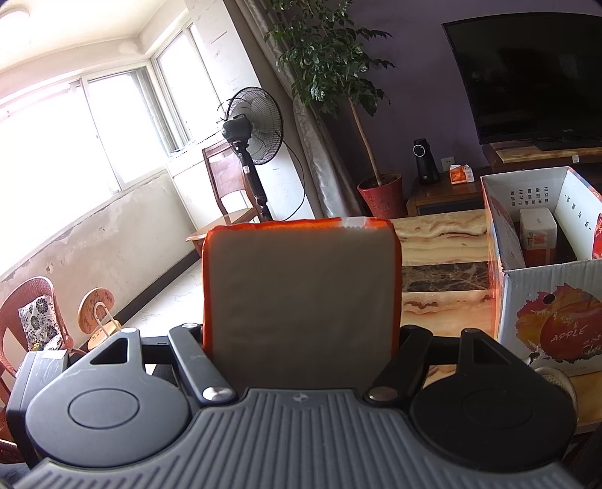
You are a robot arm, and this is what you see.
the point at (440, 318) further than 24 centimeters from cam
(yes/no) Yes.
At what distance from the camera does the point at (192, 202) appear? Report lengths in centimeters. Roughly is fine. Approximately 249 centimeters.
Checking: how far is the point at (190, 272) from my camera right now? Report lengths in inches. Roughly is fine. Depth: 100 inches.
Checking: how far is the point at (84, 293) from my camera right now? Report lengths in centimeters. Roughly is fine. That's 181 centimeters.
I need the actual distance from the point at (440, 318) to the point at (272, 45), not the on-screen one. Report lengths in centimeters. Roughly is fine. The distance is about 159 centimeters.
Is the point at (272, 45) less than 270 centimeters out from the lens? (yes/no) Yes.
